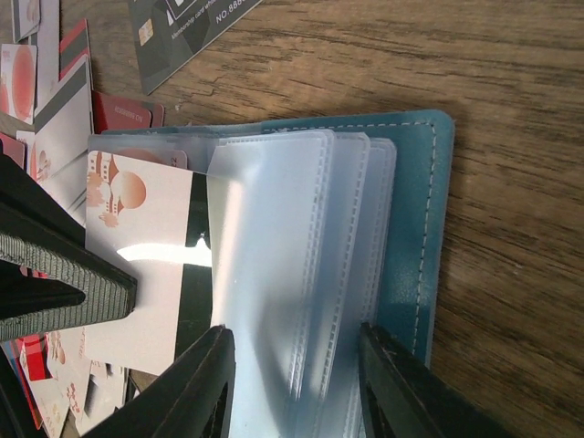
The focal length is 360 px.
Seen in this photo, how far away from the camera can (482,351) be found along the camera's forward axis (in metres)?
0.084

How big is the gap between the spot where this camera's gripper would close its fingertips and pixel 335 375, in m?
0.012

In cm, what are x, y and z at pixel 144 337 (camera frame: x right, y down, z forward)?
(-5.5, 4.5, 13.5)

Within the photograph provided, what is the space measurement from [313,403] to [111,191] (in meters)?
0.092

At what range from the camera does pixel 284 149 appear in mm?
95

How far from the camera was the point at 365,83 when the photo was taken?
0.099 meters

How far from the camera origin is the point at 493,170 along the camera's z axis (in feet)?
0.264

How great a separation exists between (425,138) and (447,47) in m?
0.023

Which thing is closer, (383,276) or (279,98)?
(383,276)

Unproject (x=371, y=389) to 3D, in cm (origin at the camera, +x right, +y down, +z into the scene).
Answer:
(1.9, 4.1, 8.4)

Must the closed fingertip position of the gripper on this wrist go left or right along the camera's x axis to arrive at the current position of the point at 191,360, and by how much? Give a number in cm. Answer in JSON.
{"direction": "left", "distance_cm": 2.2}

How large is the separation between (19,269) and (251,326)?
11.5 cm

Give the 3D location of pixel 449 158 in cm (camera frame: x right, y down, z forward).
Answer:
(3.7, -1.4, 8.2)

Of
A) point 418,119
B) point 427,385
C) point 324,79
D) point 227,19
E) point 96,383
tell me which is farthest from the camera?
point 96,383

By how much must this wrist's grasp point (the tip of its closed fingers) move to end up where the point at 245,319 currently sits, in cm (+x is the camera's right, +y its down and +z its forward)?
(-1.5, -0.5, 0.9)

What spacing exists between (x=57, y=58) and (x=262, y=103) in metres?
0.182

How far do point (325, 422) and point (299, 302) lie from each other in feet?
0.107

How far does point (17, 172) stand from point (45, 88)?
0.136 m

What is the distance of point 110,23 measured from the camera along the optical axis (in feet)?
0.601

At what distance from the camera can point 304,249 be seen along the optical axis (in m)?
0.089

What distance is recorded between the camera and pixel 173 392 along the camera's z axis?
60 mm

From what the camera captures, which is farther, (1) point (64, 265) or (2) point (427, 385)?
(1) point (64, 265)

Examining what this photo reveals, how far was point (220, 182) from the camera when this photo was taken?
0.375ft

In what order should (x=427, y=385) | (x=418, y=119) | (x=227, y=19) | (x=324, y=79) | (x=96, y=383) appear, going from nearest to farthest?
(x=427, y=385), (x=418, y=119), (x=324, y=79), (x=227, y=19), (x=96, y=383)

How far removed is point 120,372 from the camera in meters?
0.188

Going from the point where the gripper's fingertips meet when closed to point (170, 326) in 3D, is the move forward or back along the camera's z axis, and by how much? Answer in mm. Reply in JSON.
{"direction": "forward", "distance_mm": 35}

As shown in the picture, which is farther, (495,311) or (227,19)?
(227,19)
